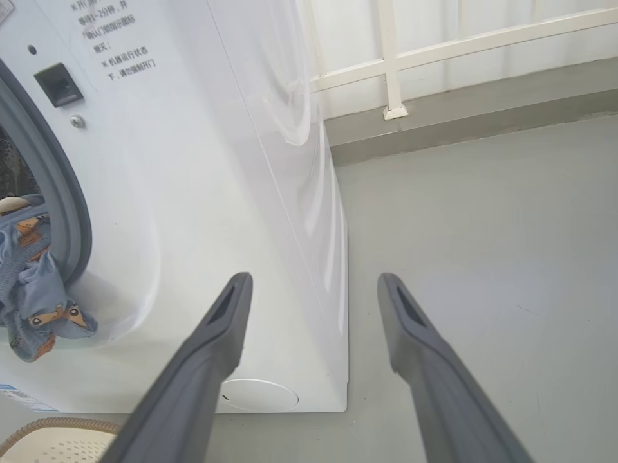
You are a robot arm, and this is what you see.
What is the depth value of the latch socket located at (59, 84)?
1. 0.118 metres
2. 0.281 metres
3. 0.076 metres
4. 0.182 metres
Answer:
4.
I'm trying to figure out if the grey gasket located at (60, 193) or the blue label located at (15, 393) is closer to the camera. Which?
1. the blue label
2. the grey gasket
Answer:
2.
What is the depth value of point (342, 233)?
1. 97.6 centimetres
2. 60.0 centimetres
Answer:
2.
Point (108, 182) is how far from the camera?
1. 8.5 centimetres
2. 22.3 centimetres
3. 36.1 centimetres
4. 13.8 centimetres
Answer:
2.
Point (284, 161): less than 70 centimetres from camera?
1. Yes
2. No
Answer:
1.
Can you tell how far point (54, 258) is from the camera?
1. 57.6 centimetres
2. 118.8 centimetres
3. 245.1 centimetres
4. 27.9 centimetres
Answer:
4.
